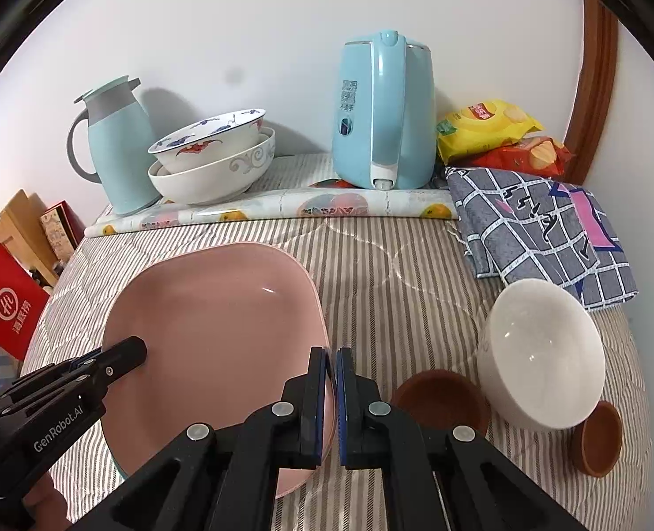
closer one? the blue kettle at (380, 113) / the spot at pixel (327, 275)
The blue kettle at (380, 113).

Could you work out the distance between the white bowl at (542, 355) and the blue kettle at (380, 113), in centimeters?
27.3cm.

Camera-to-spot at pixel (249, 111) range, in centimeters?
38.1cm.

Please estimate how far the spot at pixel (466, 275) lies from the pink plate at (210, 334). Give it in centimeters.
24.3cm.

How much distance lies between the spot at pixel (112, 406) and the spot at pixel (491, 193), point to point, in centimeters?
37.9cm.

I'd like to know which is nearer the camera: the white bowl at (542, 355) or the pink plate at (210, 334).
The pink plate.

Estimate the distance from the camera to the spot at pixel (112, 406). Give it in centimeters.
10.4cm.

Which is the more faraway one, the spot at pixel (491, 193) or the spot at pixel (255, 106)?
The spot at pixel (255, 106).

